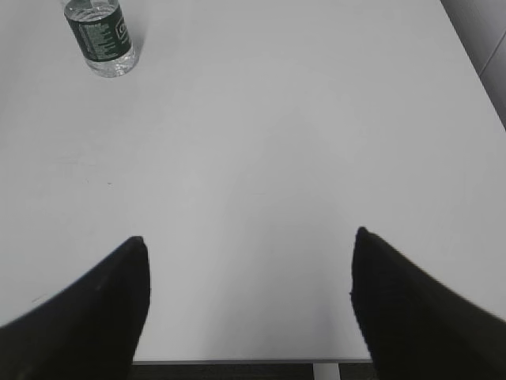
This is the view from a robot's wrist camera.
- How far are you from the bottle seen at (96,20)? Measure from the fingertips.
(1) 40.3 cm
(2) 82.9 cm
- 1
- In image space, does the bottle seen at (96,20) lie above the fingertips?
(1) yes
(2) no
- 1
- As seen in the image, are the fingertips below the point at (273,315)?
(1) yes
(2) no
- 2
